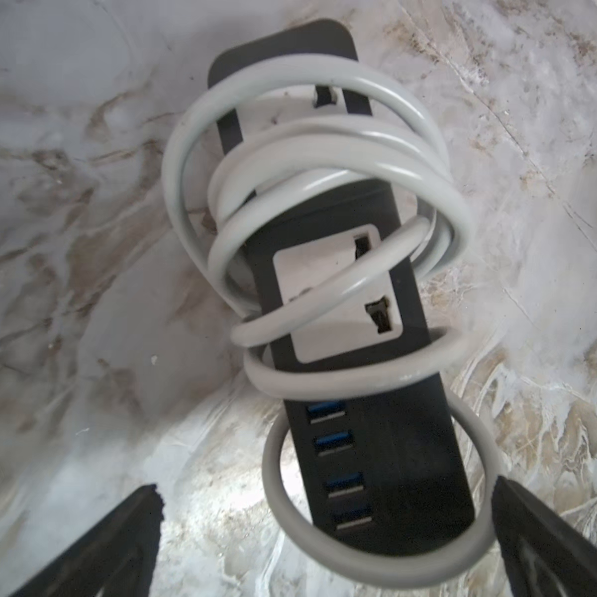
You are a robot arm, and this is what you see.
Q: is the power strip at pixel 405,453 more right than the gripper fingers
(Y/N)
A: Y
